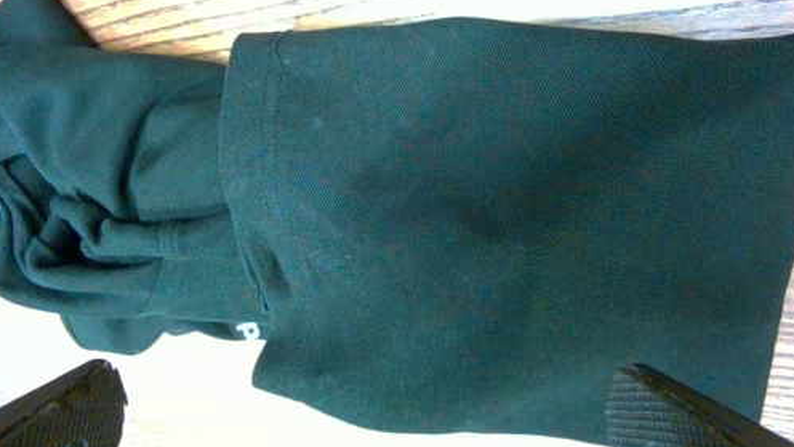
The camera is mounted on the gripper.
* **required lateral move for the cloth near (509, 194):** Right.
* **forward reach from the gripper tips to the cloth near (509, 194):** 8.6 cm.
